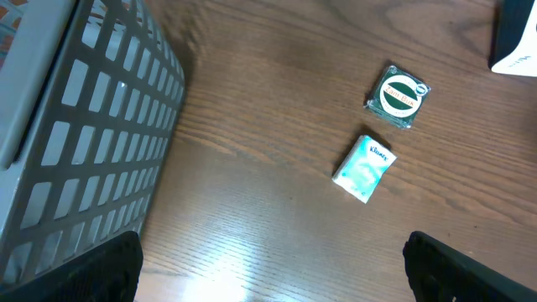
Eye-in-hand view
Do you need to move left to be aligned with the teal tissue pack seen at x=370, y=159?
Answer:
No.
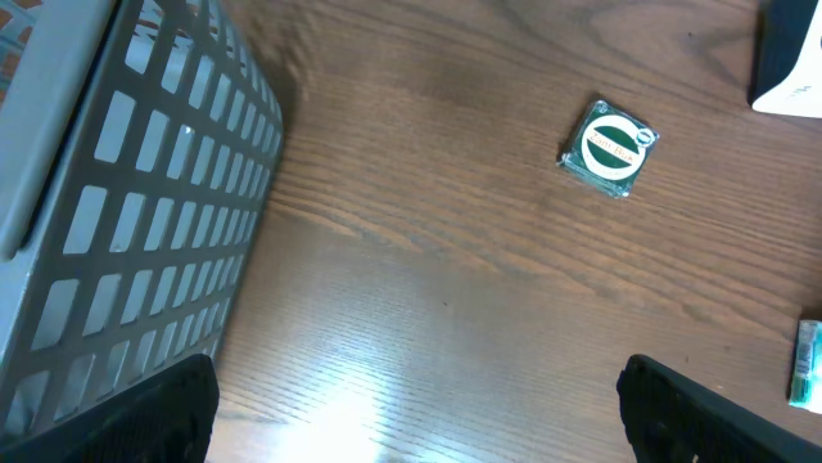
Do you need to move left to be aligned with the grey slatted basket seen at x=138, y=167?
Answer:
Yes.
